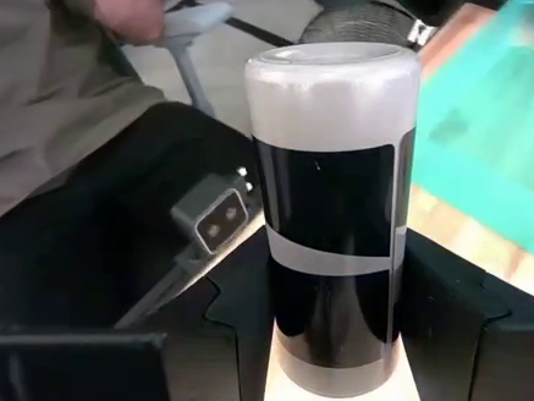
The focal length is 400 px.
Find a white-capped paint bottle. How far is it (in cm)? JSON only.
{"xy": [332, 199], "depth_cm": 7.1}
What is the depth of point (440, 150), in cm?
30.2
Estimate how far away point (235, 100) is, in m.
1.67
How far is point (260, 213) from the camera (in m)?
0.34
